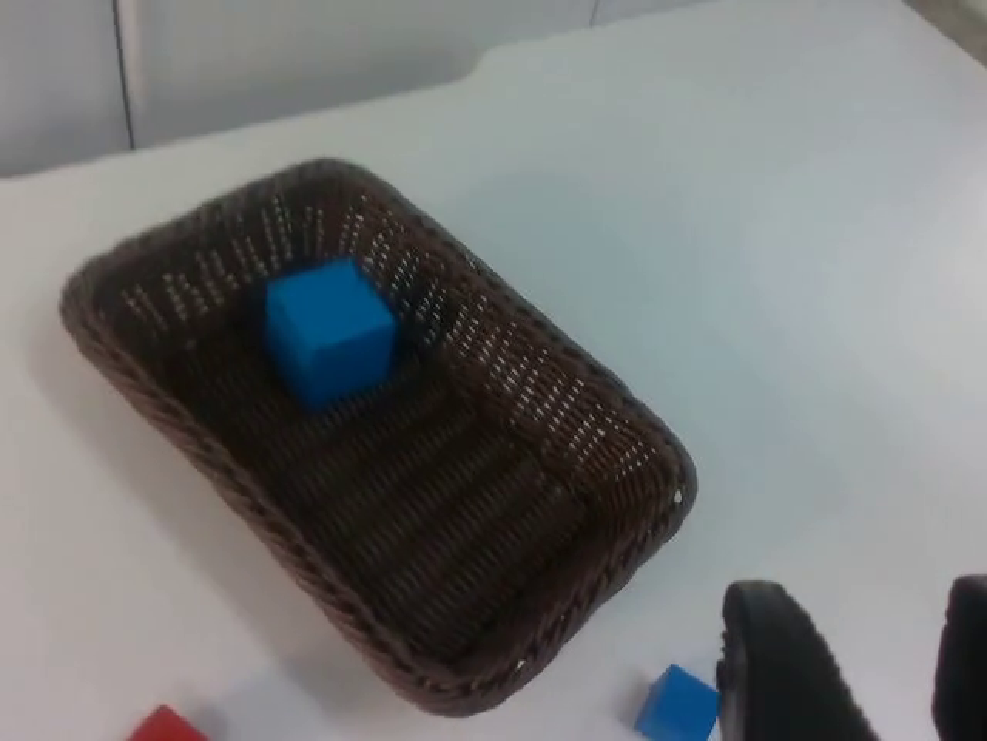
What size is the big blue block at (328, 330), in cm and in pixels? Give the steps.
Physical size ≈ 6.9 cm
Edges: (302, 272), (356, 390)
Apparent size = √((356 − 302)² + (390 − 272)²) = 130 px
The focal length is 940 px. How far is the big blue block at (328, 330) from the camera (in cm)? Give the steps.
Depth = focal length × physical size ÷ apparent size = 940 × 6.9 ÷ 130 = 49.9 cm
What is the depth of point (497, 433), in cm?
53.1
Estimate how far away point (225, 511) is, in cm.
48.3
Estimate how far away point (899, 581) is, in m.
0.545
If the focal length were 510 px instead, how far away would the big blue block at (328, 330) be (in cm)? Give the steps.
Depth = focal length × physical size ÷ apparent size = 510 × 6.9 ÷ 130 = 27.1 cm
